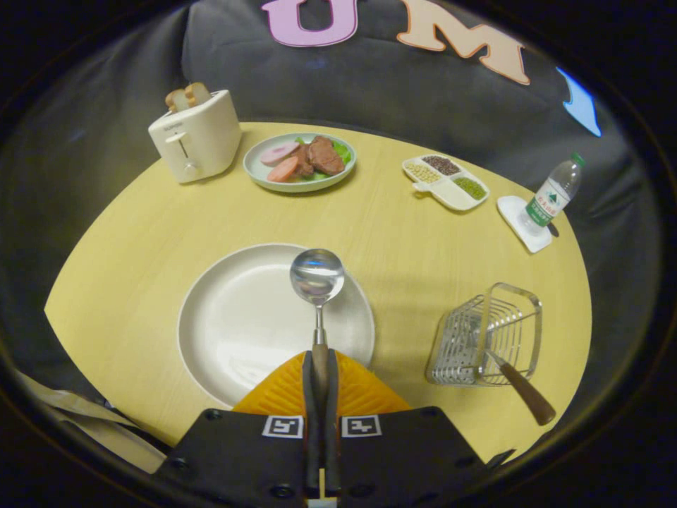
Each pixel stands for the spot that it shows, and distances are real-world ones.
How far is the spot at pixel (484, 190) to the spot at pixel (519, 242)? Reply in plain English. Straight line: 0.140 m.
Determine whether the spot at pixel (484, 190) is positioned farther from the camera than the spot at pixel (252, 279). yes
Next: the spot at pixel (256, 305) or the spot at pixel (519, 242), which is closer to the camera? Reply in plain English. The spot at pixel (256, 305), by the look of it.
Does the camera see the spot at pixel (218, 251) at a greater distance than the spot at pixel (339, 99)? no
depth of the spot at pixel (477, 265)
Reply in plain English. The spot at pixel (477, 265) sits about 0.303 m away.
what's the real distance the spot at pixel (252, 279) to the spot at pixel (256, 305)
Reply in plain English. approx 0.037 m
